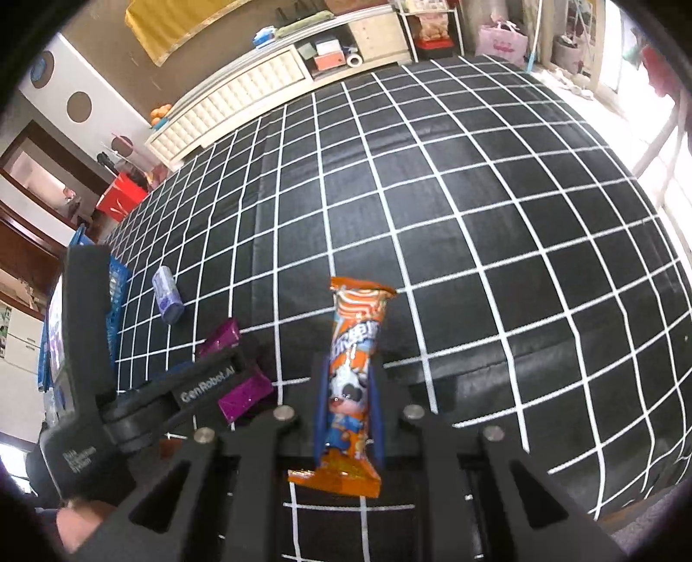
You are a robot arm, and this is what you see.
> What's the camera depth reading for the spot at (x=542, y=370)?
12.5 cm
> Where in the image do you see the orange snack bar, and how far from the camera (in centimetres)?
(x=352, y=381), 10.2 cm
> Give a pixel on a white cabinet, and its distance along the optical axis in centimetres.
(x=242, y=95), 112.5 cm
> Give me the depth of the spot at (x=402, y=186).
20.9 cm
